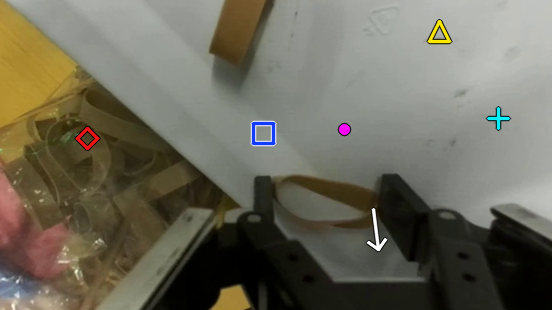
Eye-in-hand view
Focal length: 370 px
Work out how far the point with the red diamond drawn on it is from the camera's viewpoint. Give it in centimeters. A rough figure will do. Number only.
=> 21
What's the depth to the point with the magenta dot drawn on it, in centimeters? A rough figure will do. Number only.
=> 16
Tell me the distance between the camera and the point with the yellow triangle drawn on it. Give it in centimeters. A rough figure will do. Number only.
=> 14
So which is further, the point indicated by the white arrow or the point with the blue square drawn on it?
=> point indicated by the white arrow
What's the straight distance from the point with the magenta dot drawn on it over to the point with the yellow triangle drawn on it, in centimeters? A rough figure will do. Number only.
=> 5
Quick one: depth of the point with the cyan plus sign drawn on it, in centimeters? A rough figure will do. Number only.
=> 15
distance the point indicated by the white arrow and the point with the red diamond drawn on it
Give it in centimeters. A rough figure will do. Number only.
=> 17
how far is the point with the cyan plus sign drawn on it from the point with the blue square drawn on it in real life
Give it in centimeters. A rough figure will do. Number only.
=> 10
